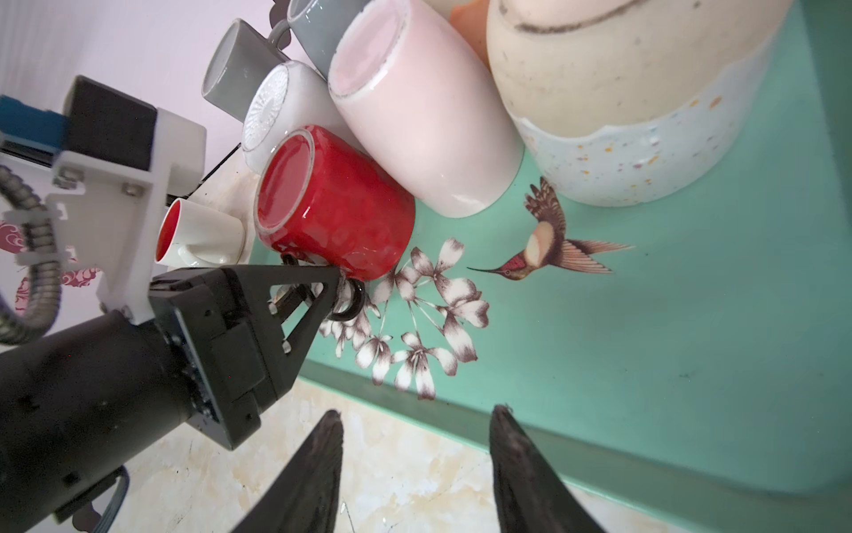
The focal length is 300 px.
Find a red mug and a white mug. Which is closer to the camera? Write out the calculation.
Red mug: pixel (333, 209), depth ≈ 18.5 cm
White mug: pixel (202, 236), depth ≈ 38.9 cm
Comparison: 18.5 < 38.9
Closer to the camera: red mug
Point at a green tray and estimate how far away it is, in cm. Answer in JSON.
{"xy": [670, 372], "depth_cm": 12.7}
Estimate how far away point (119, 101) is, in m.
0.128
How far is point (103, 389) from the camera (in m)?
0.116
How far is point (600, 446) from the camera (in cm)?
13.4
